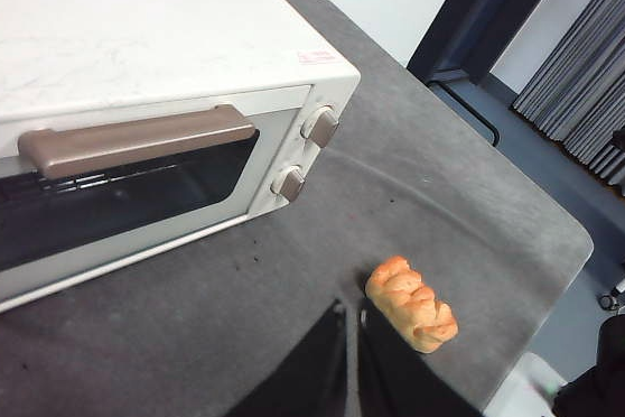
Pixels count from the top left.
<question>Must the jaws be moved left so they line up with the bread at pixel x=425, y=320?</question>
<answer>Nope.</answer>
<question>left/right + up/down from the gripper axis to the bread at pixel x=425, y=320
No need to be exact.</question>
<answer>7cm right and 23cm down.</answer>
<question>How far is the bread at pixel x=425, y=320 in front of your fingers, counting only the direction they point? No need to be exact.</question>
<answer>33cm.</answer>
